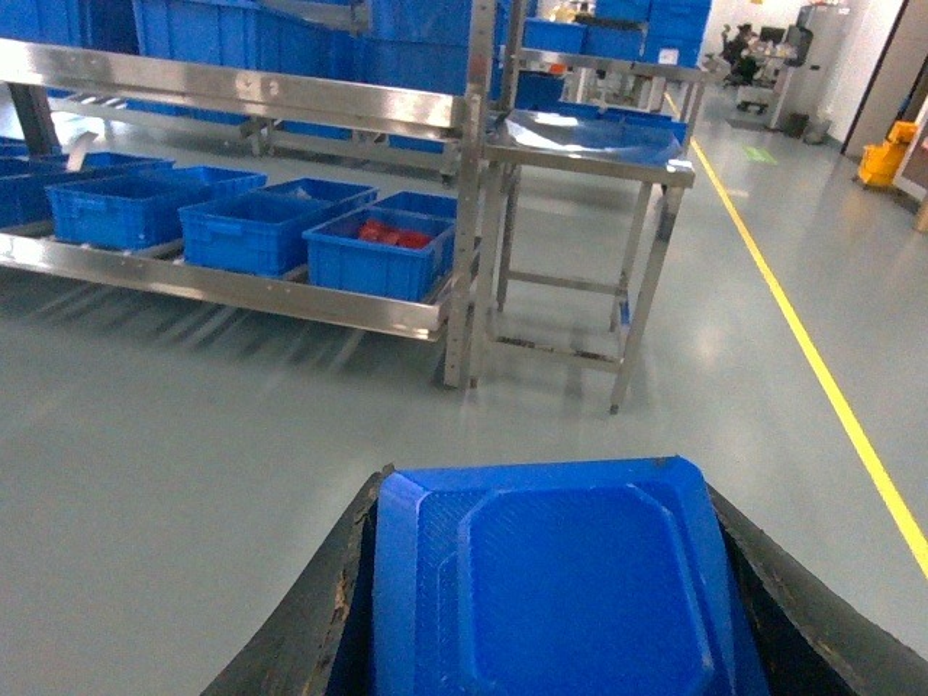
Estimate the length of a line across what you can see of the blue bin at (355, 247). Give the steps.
Real size ~ 39.7 cm
Edge pixels: (307, 240), (444, 262)
Size in the image = sqrt((444 - 307)**2 + (262 - 240)**2) = 139 px
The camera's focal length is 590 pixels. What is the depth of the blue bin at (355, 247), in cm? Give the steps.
Depth = focal length * real size / size in the image = 590 * 39.7 / 139 = 168.5 cm
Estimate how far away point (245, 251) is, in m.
1.70
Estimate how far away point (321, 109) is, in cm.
139.5
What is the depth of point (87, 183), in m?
1.85
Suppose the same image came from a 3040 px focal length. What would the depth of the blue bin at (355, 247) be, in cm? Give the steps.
Depth = focal length * real size / size in the image = 3040 * 39.7 / 139 = 868.3 cm
